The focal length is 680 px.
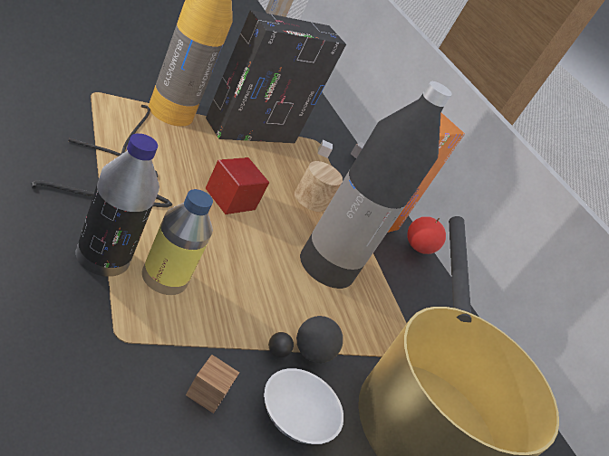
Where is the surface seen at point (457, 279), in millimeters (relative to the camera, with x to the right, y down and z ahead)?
(199, 67, 884)

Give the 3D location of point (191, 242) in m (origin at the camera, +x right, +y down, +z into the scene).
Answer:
(-0.127, 0.016, 0.756)

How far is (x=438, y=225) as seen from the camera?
1.098 m

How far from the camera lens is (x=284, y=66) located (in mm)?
1067

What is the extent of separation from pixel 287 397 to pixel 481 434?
269 mm

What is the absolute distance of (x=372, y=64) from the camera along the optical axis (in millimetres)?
1726

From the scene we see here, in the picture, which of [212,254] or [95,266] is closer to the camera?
[95,266]

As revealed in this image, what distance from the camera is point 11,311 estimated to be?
0.697m

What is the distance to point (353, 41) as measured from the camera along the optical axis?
1791 mm

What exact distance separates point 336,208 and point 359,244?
0.188 ft

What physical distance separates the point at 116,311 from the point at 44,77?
0.471 metres

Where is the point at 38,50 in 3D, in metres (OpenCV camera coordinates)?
(-0.430, -0.288, 1.083)

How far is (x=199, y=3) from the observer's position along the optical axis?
0.975 m

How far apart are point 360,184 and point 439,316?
19.3cm

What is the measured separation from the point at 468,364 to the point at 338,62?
115.4 cm

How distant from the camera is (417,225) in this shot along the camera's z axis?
43.24 inches

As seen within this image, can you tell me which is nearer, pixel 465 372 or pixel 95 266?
pixel 95 266

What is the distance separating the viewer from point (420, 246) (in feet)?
3.596

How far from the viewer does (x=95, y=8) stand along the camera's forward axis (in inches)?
50.13

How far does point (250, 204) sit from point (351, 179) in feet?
0.593
